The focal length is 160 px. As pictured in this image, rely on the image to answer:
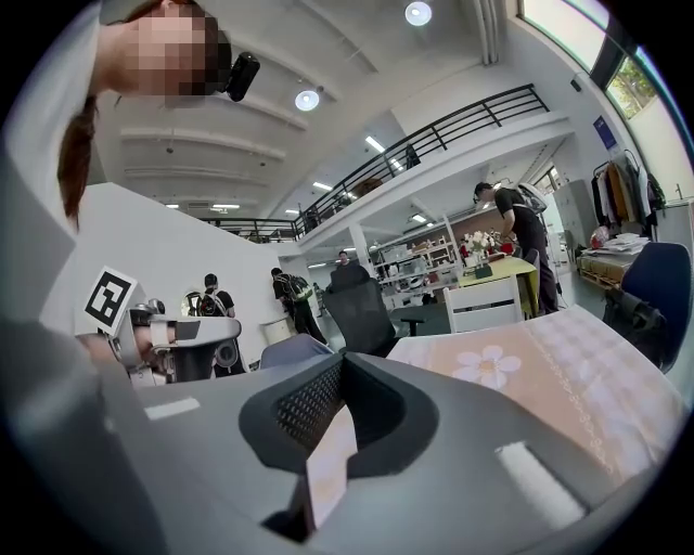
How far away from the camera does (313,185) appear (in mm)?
6392

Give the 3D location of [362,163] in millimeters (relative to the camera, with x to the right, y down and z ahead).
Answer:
(638, -4500, 5889)

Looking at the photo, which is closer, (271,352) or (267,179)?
(271,352)

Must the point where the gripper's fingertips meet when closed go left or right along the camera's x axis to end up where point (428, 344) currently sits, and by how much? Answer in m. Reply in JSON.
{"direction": "right", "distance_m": 0.307}

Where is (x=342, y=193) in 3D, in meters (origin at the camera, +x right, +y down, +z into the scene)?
(-0.160, -2.572, 4.927)

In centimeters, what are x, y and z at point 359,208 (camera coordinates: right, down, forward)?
(30.2, -158.0, 380.8)

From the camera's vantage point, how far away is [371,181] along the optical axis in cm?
396.8

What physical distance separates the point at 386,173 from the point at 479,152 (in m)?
2.41

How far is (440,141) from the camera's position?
250.7cm

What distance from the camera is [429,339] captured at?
560 millimetres

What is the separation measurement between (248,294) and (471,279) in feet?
10.36

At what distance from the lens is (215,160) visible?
399.7 cm

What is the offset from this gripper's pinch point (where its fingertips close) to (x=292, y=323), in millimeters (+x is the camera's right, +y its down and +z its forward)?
(-1031, 899, 2817)

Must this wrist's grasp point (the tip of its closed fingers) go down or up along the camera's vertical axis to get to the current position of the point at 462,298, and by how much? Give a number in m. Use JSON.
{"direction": "down", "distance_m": 0.073}

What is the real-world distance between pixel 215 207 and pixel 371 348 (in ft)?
26.23

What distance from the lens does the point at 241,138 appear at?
3797 millimetres

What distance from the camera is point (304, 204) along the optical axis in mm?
7454

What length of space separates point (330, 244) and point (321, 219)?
3.860ft

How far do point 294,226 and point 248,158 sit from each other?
3.07 meters

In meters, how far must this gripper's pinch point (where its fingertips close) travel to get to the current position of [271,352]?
0.89

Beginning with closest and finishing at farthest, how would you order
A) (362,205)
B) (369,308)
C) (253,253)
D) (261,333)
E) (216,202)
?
1. (369,308)
2. (261,333)
3. (253,253)
4. (362,205)
5. (216,202)

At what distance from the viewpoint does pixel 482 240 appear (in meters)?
1.07

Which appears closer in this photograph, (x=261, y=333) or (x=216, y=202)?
(x=261, y=333)

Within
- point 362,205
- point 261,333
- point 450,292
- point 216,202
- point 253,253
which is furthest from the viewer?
point 216,202

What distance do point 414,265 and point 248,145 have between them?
6202 mm

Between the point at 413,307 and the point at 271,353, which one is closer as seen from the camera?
the point at 271,353

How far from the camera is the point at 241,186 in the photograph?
5.64m
